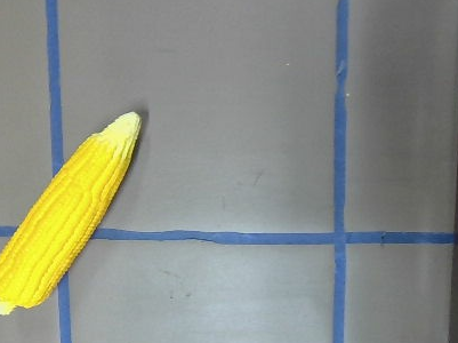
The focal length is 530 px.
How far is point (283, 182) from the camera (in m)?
0.446
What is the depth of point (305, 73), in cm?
43.3
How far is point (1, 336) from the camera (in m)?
0.467
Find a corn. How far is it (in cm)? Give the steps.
Pixel: (66, 214)
Opposite edges: (41, 195), (92, 231)
Apparent span = √((92 − 41)² + (231 − 195)²) = 62 px
Physical span ≈ 4.9 cm
Distance from the camera = focal length × physical span / apparent span = 530 × 4.9 / 62 = 41.9 cm
